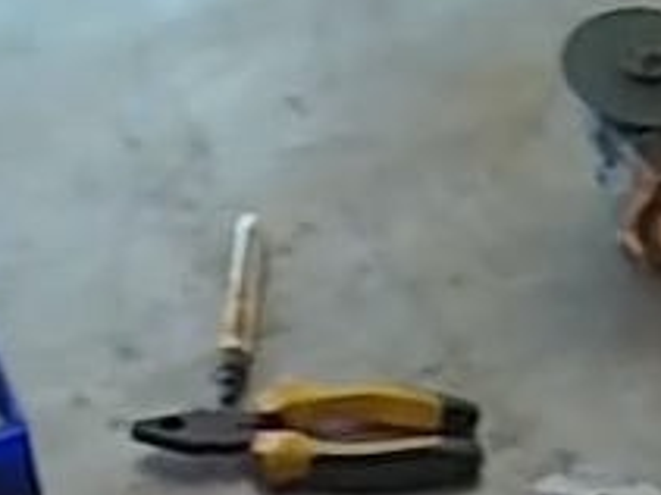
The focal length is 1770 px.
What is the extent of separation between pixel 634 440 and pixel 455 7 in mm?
411

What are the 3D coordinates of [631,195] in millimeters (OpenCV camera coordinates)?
(153, -26, 893)

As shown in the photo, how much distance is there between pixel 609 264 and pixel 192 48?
1.007 feet

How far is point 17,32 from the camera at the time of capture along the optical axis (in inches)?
43.37

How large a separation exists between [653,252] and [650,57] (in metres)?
0.101

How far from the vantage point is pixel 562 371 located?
34.84 inches

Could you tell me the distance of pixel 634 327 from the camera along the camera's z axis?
905mm

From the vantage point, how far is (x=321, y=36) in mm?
1073

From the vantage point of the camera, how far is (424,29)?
46.45 inches

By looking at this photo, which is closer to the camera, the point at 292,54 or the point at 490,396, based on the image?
the point at 490,396

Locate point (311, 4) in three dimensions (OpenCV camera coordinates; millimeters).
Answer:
(-11, -150, 1100)

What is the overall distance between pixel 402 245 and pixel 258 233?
7.6 centimetres

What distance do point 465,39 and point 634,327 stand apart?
351 millimetres

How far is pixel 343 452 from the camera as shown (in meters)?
0.829

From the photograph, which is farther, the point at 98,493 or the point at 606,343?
the point at 606,343

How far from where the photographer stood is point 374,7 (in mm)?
1115

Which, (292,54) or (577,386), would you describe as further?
(292,54)

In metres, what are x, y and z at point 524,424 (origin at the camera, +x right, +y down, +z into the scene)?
(0.094, 0.086, 0.850)

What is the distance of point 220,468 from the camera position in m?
0.821

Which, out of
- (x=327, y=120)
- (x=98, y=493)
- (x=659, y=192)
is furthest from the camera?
(x=327, y=120)

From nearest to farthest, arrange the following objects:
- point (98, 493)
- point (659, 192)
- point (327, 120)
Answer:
point (98, 493) < point (659, 192) < point (327, 120)

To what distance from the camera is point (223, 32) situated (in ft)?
3.551

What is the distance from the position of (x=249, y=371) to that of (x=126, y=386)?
58 mm
